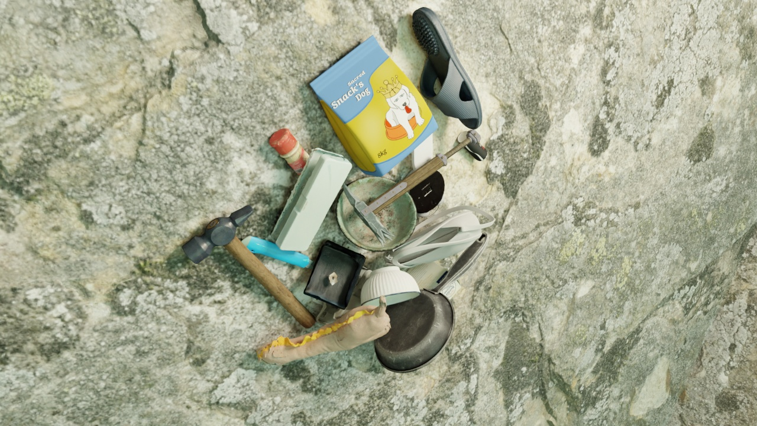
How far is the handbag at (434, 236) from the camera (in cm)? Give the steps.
Opposite edges: (386, 258), (491, 215)
Real size ≈ 22.7 cm
Size in the image = √((491 − 386)² + (258 − 215)²) = 113 px
Focal length ≈ 540 px
Depth = focal length × real size ÷ size in the image = 540 × 22.7 ÷ 113 = 108.5 cm
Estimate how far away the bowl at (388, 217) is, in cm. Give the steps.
Opposite edges: (336, 214), (416, 214)
Real size ≈ 15.7 cm
Size in the image = 416 − 336 = 80 px
Depth = focal length × real size ÷ size in the image = 540 × 15.7 ÷ 80 = 106.0 cm
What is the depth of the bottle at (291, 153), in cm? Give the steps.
Opposite edges: (275, 131), (305, 166)
Real size ≈ 8.1 cm
Size in the image = √((305 − 275)² + (166 − 131)²) = 46 px
Depth = focal length × real size ÷ size in the image = 540 × 8.1 ÷ 46 = 95.1 cm
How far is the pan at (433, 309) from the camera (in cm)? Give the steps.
Opposite edges: (486, 233), (382, 366)
Real size ≈ 34.3 cm
Size in the image = √((486 − 382)² + (366 − 233)²) = 169 px
Depth = focal length × real size ÷ size in the image = 540 × 34.3 ÷ 169 = 109.6 cm
